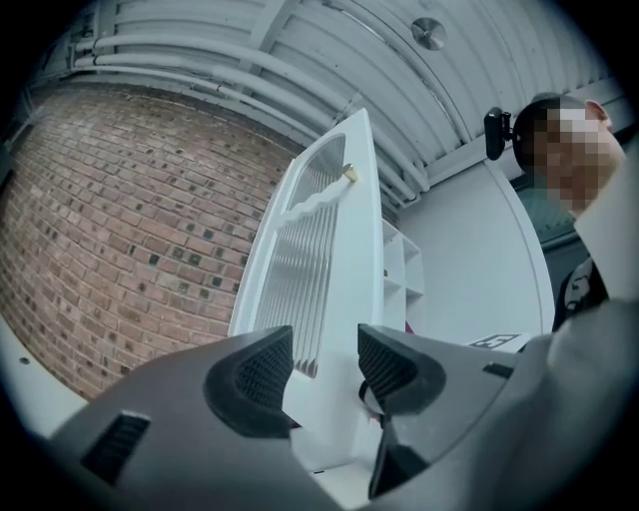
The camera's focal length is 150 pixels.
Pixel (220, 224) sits 58.2 cm from the camera.
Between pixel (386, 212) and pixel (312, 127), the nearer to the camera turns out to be pixel (312, 127).
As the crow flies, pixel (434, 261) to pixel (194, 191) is 170.1 cm.
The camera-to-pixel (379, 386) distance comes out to 6.3 cm.
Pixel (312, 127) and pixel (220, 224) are 89.4 cm apart.
